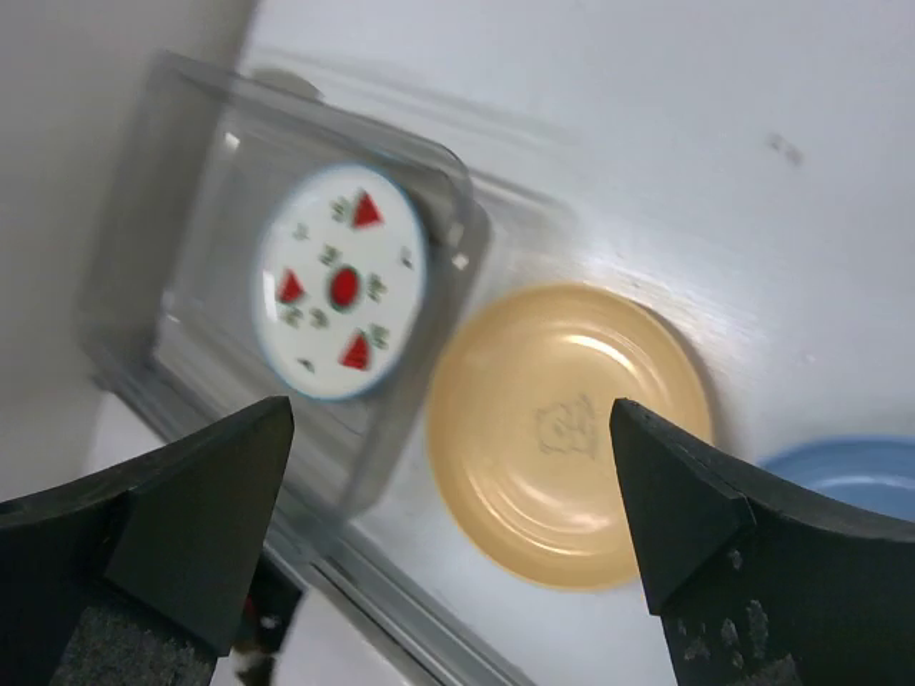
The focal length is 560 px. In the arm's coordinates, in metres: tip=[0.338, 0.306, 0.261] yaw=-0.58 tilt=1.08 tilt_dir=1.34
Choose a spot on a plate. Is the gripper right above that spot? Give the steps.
Plate: pixel (529, 382)
Where the gripper would land: (671, 404)
Offset right in the picture ≈ -0.097 m
Offset up in the picture ≈ 0.015 m
Picture right, in the arm's axes = (cos(yaw), sin(yaw)) = (cos(-0.58), sin(-0.58)) = (0.836, -0.548)
Picture up, in the arm's axes = (-sin(yaw), cos(yaw)) = (0.548, 0.836)
Move = offset right * picture right + offset up * picture up = -0.097 * (0.836, -0.548) + 0.015 * (0.548, 0.836) = (-0.073, 0.066) m
New position = tip + move = (0.338, 0.306) + (-0.073, 0.066) = (0.265, 0.372) m
Distance to move = sqrt((-0.073)^2 + 0.066^2) = 0.098 m
Lined up (within 0.02 m)? 0.098 >= 0.02, so no
